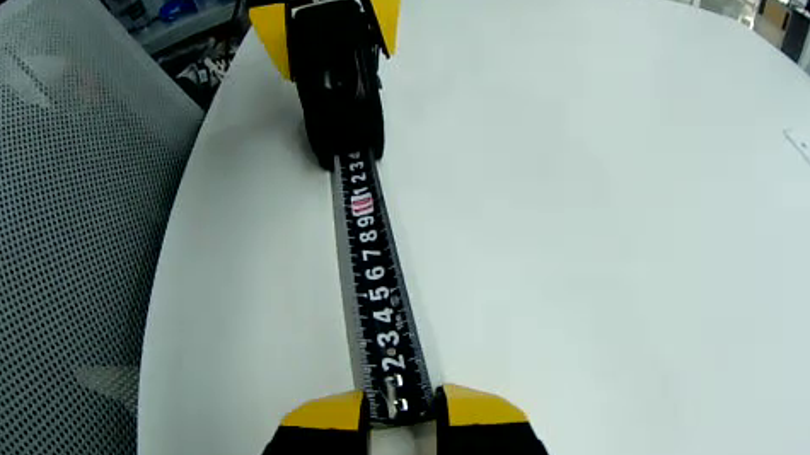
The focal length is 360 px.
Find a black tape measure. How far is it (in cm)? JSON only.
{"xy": [384, 334], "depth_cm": 12.9}
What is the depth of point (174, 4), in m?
0.84
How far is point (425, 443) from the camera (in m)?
0.11
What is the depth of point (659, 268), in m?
0.15
